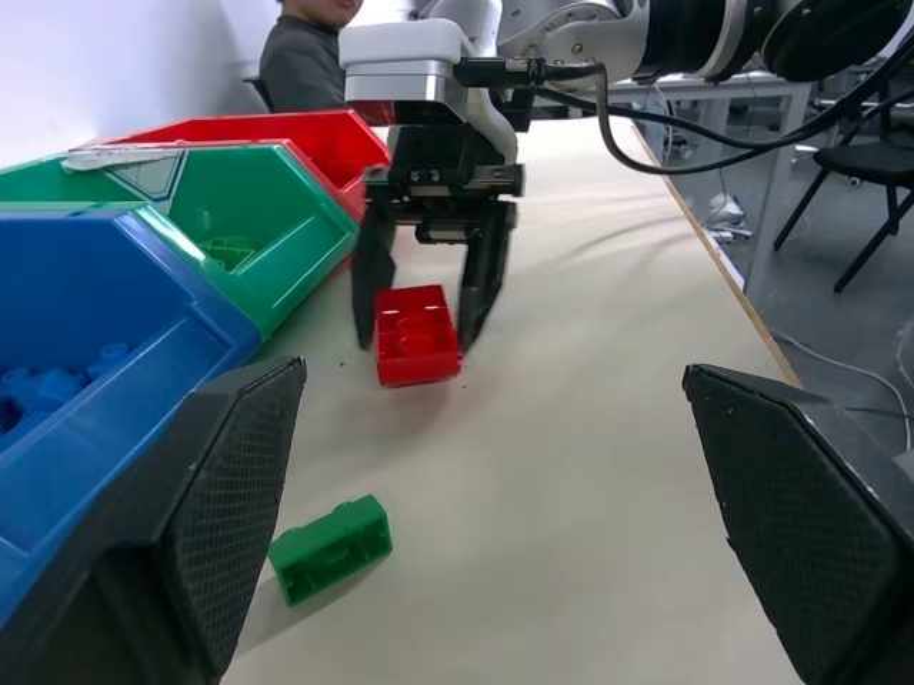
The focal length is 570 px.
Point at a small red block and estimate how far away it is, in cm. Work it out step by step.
Pixel: (417, 348)
Edges: (376, 339), (454, 330)
Size in the image = √((454 - 376)² + (339 - 330)²) = 79 px
Real size ≈ 3.2 cm
Depth = focal length × real size / size in the image = 570 × 3.2 / 79 = 23.1 cm
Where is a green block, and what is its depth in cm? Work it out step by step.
Pixel: (316, 555)
Edges: (277, 574), (386, 519)
Size in the image = √((386 - 277)² + (574 - 519)²) = 122 px
Real size ≈ 3.2 cm
Depth = focal length × real size / size in the image = 570 × 3.2 / 122 = 15.0 cm
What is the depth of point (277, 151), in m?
0.306
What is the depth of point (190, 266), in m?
0.207
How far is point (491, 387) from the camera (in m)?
0.226
